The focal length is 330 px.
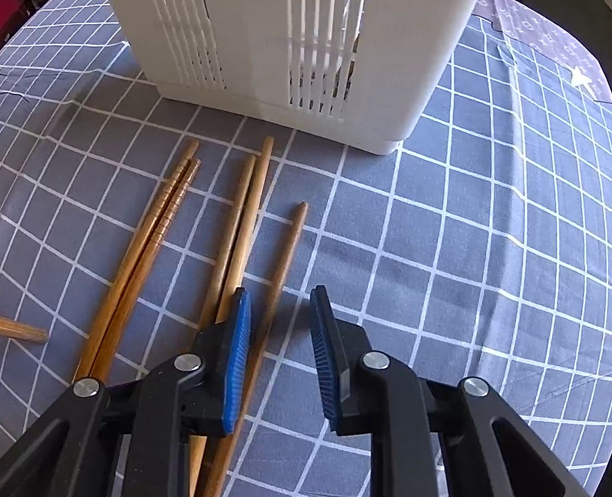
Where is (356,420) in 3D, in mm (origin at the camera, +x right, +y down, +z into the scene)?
(13, 42, 73)

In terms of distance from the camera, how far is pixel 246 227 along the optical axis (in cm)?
13.6

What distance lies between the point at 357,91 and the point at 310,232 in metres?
0.06

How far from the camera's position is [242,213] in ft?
0.46

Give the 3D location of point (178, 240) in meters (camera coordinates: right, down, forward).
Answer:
(-0.055, -0.003, 0.136)

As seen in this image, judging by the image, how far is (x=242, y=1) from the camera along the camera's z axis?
0.08 metres

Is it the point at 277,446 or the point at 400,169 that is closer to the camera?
the point at 277,446

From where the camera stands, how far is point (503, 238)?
143mm

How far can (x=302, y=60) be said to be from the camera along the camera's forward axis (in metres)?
0.10

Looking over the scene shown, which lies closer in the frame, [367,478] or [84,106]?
[367,478]

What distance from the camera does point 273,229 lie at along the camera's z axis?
0.14 m

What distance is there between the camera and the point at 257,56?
4.23 inches

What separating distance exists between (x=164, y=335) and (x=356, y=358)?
0.08 metres

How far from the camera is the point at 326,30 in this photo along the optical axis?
87 mm

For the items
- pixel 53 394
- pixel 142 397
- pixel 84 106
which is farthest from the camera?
pixel 84 106

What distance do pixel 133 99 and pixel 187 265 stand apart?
0.11 metres

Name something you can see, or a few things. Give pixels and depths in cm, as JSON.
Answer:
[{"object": "loose chopsticks", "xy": [227, 242], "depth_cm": 13.5}]

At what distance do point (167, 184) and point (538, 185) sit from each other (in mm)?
197
